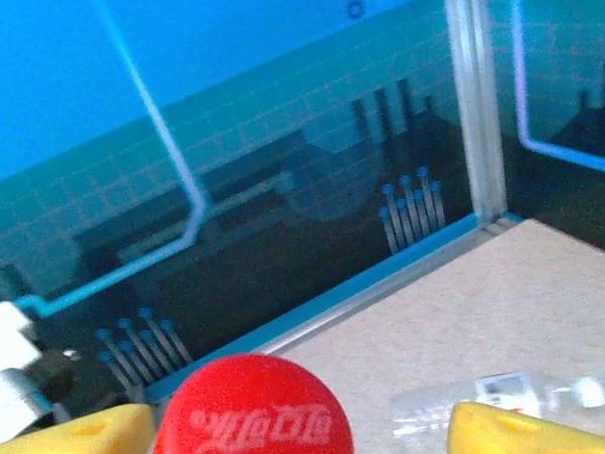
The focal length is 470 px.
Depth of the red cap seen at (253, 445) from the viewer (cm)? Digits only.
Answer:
7.6
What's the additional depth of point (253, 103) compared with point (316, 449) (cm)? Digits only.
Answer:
61.8
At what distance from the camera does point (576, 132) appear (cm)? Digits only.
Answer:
68.3
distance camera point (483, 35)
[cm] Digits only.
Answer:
75.6
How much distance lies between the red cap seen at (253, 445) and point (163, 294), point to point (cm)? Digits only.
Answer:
71.2
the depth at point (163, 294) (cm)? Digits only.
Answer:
75.1
